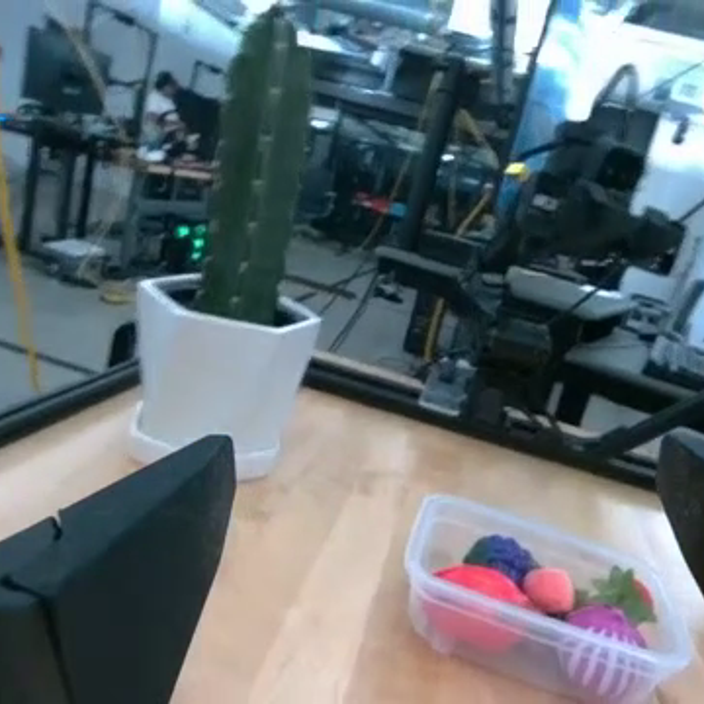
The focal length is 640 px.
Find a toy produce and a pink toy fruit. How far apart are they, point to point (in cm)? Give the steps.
Toy produce: at (499, 554), depth ≈ 42.0 cm
Pink toy fruit: at (548, 583), depth ≈ 39.9 cm
Difference in the image plane ≈ 3.0 cm
Depth difference = 42.0 - 39.9 = 2.1 cm
Total distance = √(difference in the image plane² + depth difference²) = √(3.0² + 2.1²) = 3.7 cm
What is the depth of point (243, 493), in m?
0.488
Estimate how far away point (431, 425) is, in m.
0.752
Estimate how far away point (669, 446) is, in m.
0.105
